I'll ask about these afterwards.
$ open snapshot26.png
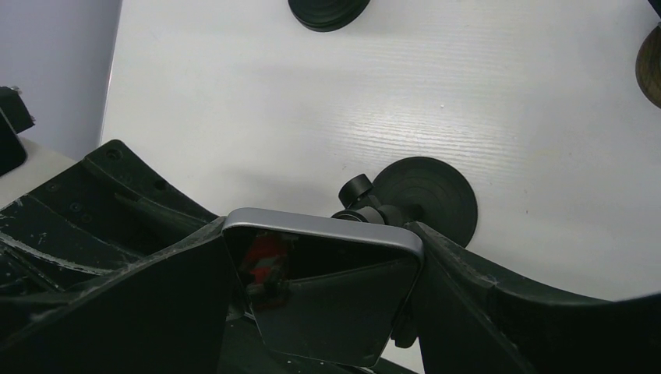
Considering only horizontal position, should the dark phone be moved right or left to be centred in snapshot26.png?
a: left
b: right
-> b: right
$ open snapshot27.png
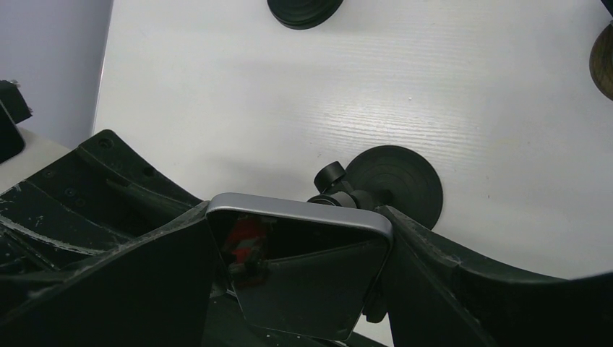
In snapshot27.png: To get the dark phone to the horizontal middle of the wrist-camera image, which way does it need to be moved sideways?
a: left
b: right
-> b: right
